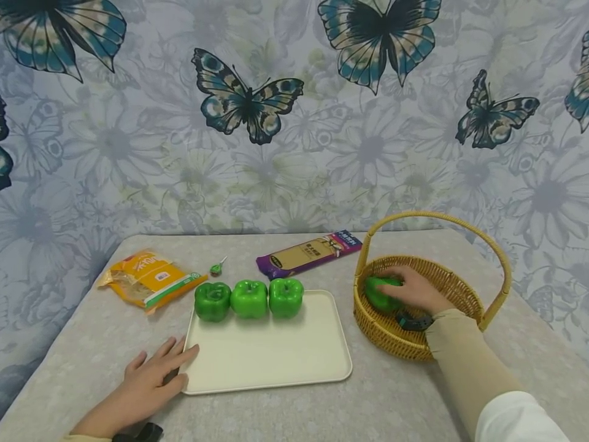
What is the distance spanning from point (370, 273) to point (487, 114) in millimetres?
535

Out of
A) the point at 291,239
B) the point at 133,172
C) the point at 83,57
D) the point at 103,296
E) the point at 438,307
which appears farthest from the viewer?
the point at 291,239

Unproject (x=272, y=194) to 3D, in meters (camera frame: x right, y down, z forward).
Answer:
(-0.058, -0.080, 0.806)

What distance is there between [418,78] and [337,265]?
519 mm

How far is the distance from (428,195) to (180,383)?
77.4cm

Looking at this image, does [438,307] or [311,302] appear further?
[311,302]

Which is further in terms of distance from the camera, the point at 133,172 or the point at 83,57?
the point at 133,172

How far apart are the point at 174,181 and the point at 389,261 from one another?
574 mm

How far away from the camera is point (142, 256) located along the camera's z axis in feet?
2.258

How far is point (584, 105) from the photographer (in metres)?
0.517

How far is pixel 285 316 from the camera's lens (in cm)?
58.9

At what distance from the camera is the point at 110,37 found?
1.808ft

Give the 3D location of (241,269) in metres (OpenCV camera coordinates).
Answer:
(-0.130, 0.134, 0.729)

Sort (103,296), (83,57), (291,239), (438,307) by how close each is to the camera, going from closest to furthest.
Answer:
(438,307), (83,57), (103,296), (291,239)

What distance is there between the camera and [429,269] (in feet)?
2.189

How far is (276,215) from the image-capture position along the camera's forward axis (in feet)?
2.753

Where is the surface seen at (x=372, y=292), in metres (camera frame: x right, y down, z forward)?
(0.162, 0.165, 0.611)

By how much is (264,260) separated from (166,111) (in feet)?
1.428

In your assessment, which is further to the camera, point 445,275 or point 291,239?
point 291,239

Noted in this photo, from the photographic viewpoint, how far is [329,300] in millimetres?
649

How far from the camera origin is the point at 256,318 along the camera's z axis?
58.3cm

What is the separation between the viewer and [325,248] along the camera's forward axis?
77.5 cm

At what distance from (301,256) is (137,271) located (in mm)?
376
